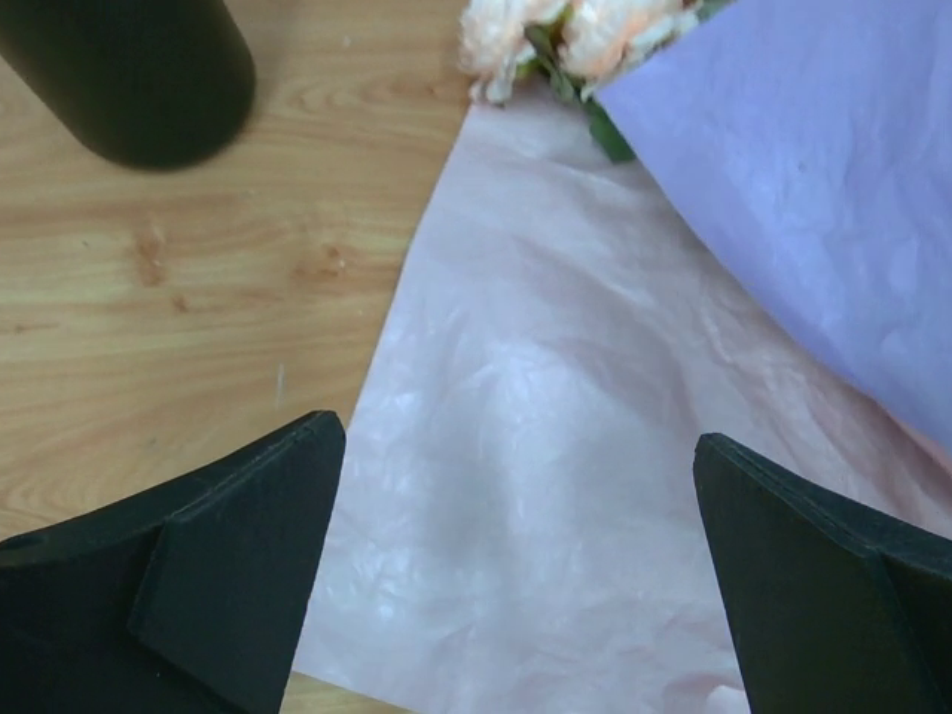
Left/right direction to push the paper at <847, 127> to the bouquet: left.
To reach the peach bloom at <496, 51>, the paper at <847, 127> would have to move horizontally in the image, toward the left.
